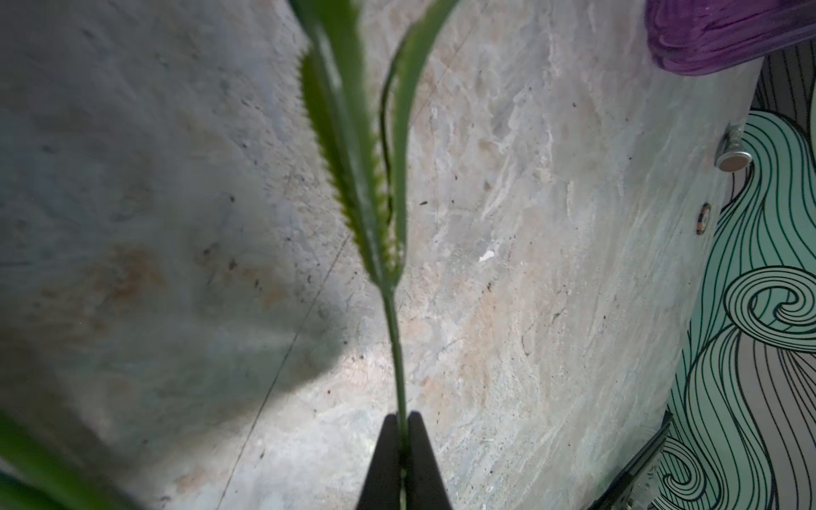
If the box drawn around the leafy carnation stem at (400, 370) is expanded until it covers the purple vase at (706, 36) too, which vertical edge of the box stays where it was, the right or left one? left
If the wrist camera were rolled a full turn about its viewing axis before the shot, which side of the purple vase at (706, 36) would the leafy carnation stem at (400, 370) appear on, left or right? left
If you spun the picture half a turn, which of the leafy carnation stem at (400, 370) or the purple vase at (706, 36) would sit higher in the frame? the leafy carnation stem
